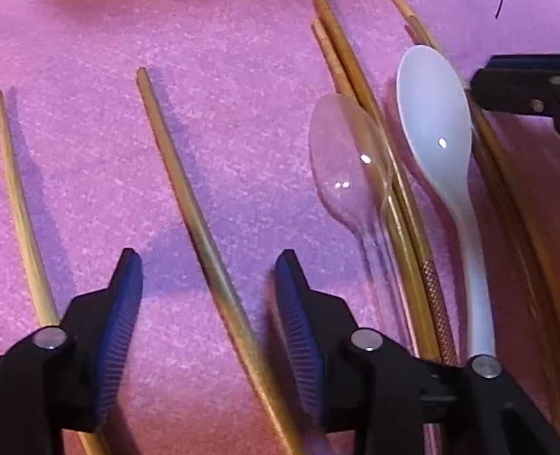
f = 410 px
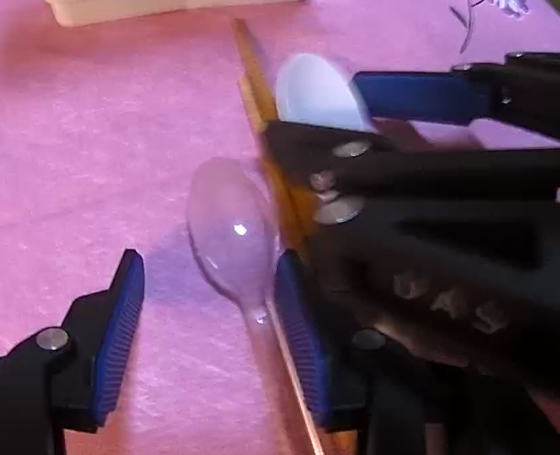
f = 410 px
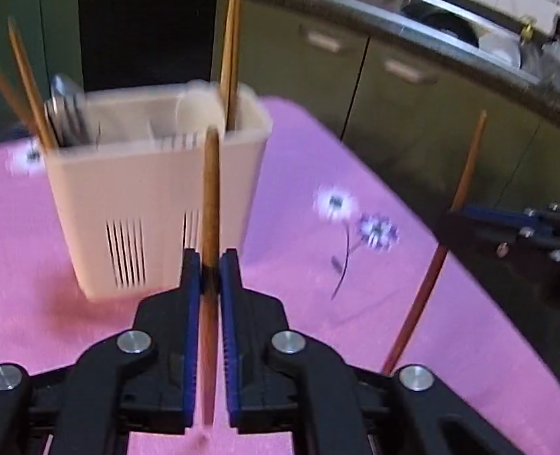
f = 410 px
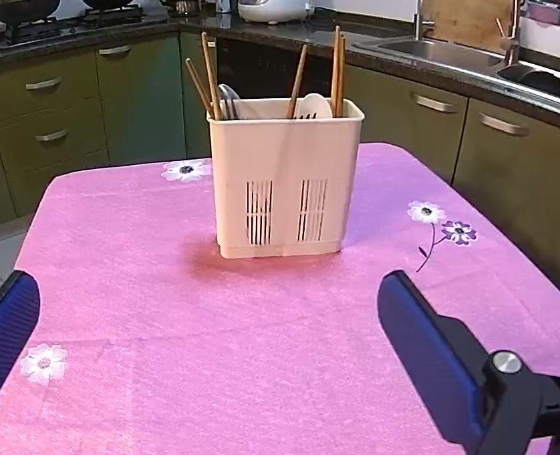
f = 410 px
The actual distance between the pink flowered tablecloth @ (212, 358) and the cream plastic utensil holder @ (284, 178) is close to 0.177m.
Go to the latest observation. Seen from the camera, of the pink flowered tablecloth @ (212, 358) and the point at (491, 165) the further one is the point at (491, 165).
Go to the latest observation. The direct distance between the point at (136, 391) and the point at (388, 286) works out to 0.255m.
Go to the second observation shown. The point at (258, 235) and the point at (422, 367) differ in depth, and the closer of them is the point at (422, 367).
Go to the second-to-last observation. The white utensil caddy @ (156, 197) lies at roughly 0.250m from the camera.
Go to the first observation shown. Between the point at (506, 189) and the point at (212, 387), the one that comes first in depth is the point at (212, 387).
